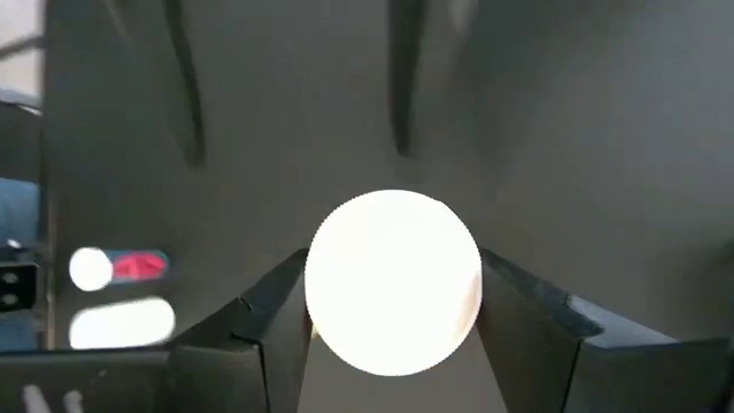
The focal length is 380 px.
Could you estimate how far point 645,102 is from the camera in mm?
228

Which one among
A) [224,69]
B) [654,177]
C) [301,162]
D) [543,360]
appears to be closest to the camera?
[543,360]

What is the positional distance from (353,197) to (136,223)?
0.20 meters

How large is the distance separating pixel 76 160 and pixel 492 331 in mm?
405

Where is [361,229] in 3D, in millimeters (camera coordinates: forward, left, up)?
(94, 1, -6)

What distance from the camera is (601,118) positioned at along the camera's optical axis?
233mm

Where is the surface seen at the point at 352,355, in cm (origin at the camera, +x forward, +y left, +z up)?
(9.0, 0.3, -3.6)

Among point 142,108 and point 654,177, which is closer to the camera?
point 654,177

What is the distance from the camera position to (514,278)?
8.3 cm

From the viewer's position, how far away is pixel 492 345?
0.09m

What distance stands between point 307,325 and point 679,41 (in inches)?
10.86

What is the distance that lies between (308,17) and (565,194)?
231 mm

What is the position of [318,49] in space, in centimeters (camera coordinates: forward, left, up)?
(29.2, 3.7, 12.2)

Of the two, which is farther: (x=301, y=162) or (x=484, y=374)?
(x=301, y=162)

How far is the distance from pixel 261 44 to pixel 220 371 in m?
0.31

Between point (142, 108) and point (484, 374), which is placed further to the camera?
point (142, 108)

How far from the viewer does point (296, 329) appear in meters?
0.08

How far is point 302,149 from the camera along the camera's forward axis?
28.7 centimetres

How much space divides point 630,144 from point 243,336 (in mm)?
252

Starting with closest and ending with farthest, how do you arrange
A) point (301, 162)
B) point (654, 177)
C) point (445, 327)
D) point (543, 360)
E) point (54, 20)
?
point (543, 360) → point (445, 327) → point (654, 177) → point (301, 162) → point (54, 20)

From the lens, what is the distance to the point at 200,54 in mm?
323

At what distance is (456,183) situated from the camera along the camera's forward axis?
253 mm

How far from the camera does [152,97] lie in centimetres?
33.4
